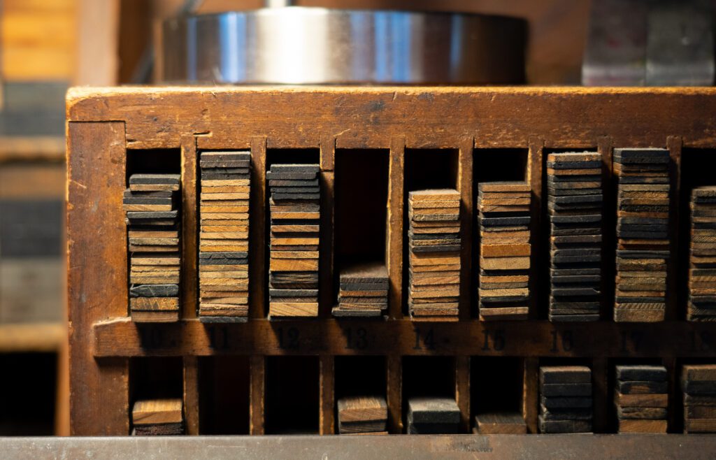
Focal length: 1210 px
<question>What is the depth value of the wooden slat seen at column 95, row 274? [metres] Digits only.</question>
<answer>0.405</answer>
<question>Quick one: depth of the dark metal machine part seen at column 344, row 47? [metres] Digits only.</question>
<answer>0.428</answer>
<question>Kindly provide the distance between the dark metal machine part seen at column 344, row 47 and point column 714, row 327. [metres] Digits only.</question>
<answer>0.160</answer>
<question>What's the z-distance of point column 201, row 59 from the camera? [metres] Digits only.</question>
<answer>0.448</answer>
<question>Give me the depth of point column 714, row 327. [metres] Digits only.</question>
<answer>0.408</answer>
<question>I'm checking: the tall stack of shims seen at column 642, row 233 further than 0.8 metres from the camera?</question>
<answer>Nope.</answer>
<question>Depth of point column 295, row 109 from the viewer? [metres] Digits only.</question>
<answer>0.401</answer>
